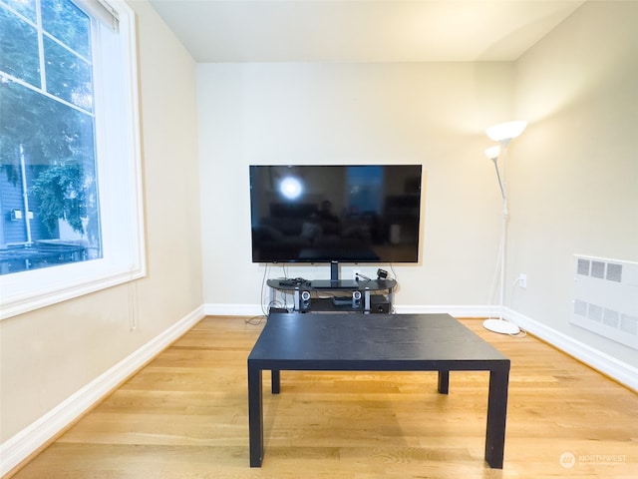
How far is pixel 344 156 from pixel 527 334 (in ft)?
7.67

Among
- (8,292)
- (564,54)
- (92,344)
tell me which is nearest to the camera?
(8,292)

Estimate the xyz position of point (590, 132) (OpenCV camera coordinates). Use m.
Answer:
(1.92, -0.76, 1.93)

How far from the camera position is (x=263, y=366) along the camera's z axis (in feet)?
3.54

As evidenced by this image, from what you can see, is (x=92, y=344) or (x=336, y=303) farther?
(x=336, y=303)

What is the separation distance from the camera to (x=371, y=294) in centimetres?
273

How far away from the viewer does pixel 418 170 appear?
2510 mm

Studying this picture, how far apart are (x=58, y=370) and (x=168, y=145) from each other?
1.68m

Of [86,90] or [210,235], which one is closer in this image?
[86,90]

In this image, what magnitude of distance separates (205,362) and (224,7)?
8.50 ft

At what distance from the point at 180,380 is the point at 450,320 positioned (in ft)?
5.55

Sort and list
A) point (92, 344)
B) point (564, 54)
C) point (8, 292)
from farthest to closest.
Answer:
point (564, 54) → point (92, 344) → point (8, 292)

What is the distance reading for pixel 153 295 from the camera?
6.72 feet

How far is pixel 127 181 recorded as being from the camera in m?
1.83

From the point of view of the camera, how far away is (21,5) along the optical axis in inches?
51.5

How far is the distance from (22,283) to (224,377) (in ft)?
3.75

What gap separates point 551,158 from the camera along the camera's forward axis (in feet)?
7.40

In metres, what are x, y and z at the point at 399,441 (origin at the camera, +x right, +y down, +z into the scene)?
(0.37, 0.93, 1.26)

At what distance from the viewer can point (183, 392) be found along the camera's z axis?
5.32 ft

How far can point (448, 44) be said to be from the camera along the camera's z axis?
2.37 m

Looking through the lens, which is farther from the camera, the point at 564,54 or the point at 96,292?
the point at 564,54

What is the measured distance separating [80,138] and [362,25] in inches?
83.9

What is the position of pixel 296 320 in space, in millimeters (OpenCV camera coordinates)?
(-126, 458, 1542)
